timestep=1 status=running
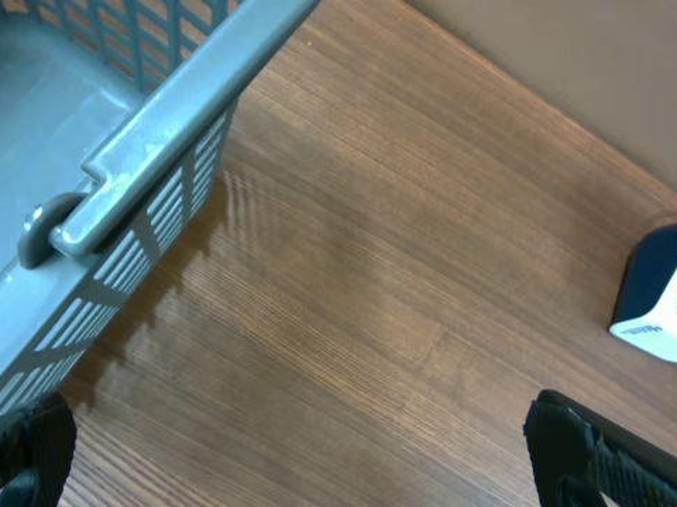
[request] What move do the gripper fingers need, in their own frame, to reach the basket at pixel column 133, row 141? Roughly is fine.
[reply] 4 cm left, then 5 cm up, then 4 cm forward
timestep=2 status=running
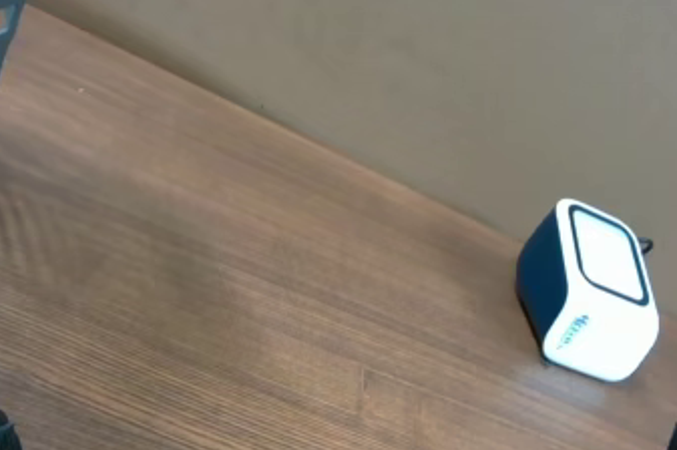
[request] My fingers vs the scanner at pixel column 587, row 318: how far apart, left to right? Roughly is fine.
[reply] 18 cm right
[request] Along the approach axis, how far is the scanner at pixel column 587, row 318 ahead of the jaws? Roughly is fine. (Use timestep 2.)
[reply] approximately 33 cm
